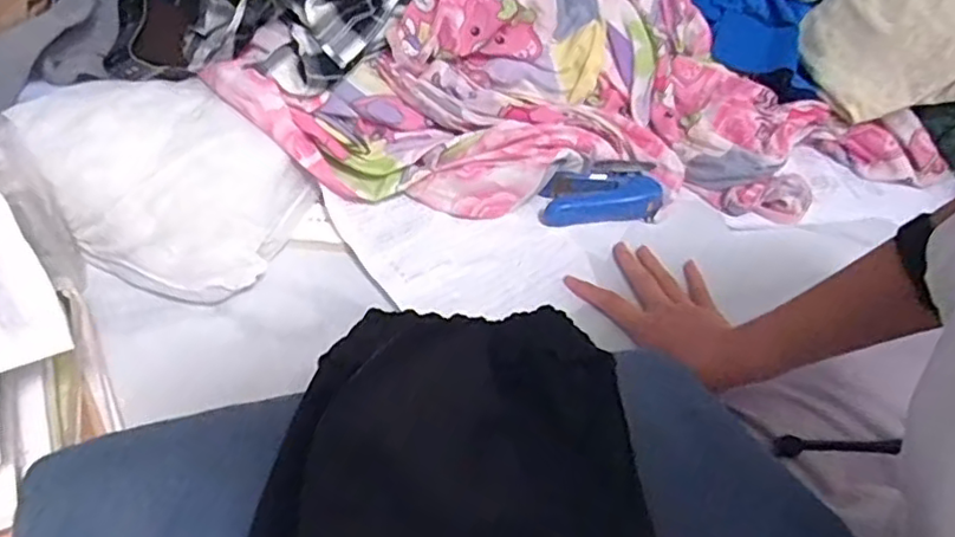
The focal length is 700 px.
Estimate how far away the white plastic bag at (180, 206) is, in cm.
62.3
